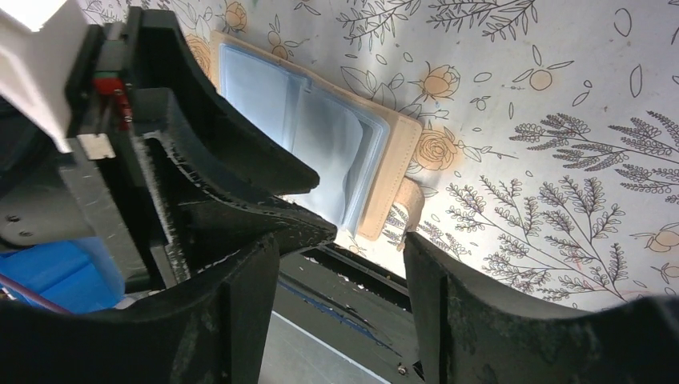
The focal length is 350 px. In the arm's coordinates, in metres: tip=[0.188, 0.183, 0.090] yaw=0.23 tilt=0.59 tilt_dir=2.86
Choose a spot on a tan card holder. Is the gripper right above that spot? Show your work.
Tan card holder: pixel (395, 188)
Going straight down, the gripper lands at: (411, 158)
Offset right in the image ≈ -0.009 m
Offset up in the image ≈ -0.026 m
Image right, in the arm's axes = (cos(yaw), sin(yaw)) = (cos(0.23), sin(0.23)) = (0.974, 0.228)
Image up, in the arm's axes = (-sin(yaw), cos(yaw)) = (-0.228, 0.974)
Move = offset right × image right + offset up × image up = -0.009 × (0.974, 0.228) + (-0.026) × (-0.228, 0.974) = (-0.003, -0.027) m
Goal = tip + move = (0.188, 0.183) + (-0.003, -0.027) = (0.185, 0.156) m
Distance to move = √((-0.003)² + (-0.027)²) = 0.027 m
Lined up (within 0.02 m)? 0.027 ≥ 0.02, so no
